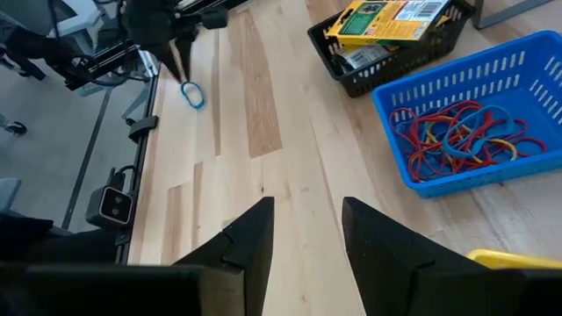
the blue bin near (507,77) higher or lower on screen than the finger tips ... higher
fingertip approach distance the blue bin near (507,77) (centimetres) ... 18.6
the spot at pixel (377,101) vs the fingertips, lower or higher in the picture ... higher
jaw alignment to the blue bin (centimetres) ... 20.6 to the right, 3.4 up
